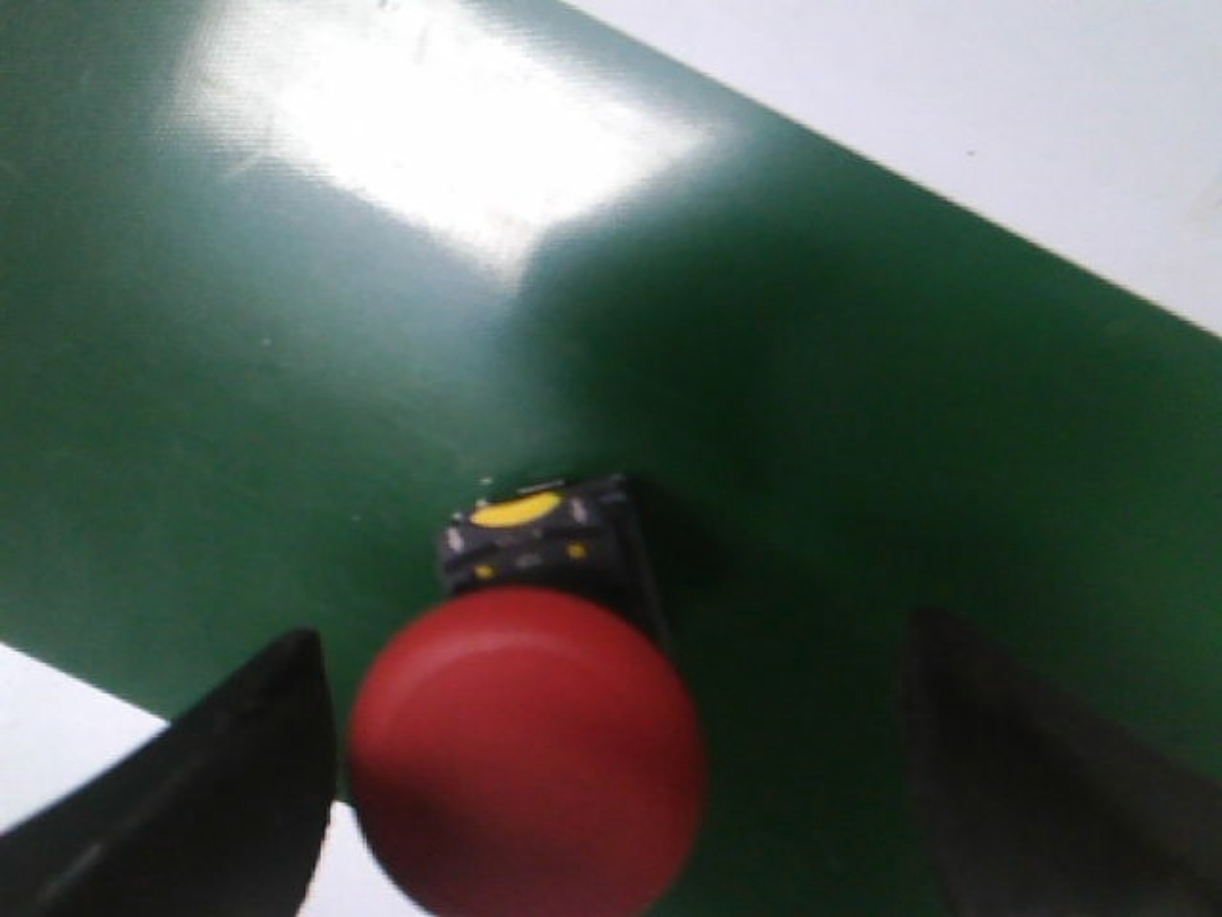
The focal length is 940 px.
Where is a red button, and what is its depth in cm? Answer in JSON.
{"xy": [527, 749], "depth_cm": 9.7}
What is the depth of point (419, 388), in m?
0.16
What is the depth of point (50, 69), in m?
0.16
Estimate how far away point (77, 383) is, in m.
0.16
